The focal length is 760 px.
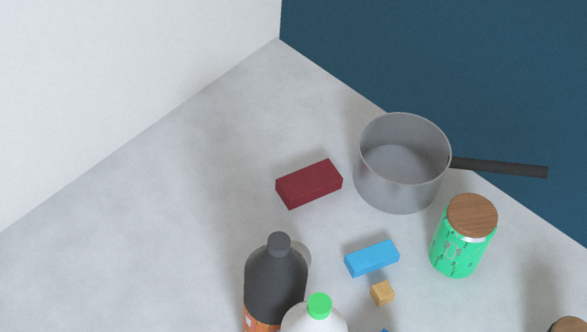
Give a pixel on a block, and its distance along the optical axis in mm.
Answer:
[371,258], 1298 mm

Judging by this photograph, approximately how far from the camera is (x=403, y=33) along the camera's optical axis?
291.2 centimetres

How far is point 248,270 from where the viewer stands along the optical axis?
1.022 metres

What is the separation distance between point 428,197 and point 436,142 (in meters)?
0.115

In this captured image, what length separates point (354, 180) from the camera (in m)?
1.418

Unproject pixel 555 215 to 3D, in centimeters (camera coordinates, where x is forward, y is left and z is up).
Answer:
(243.8, -84.6, -16.0)

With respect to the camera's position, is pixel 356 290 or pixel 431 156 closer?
pixel 356 290

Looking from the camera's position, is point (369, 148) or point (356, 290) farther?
point (369, 148)

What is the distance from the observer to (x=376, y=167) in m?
1.444

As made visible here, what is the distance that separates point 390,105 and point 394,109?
2.2cm

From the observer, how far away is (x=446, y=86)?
2.754 metres

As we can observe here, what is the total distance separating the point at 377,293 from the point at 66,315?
51.0cm

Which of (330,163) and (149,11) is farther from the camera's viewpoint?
(330,163)

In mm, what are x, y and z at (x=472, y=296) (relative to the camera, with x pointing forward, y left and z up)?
(1294, -306, -223)

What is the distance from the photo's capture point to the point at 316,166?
1.398 meters

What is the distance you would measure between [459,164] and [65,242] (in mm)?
704

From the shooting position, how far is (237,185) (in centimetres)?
140.2

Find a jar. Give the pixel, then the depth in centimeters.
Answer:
(463, 235), 120.8 centimeters

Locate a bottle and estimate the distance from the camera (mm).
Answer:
[273,283], 998 mm

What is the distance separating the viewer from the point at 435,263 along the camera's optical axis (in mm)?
1304
